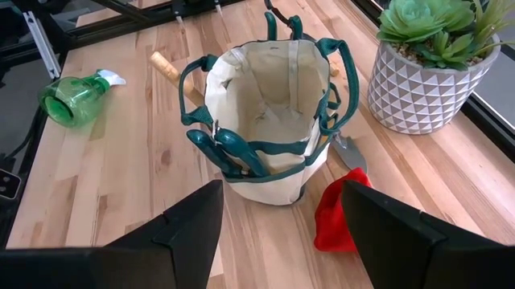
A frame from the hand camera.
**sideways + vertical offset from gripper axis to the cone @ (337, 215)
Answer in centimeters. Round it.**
Move 7 centimeters to the right and 12 centimeters down.

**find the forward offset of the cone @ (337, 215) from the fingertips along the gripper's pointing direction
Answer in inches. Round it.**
Around 6 inches to go.

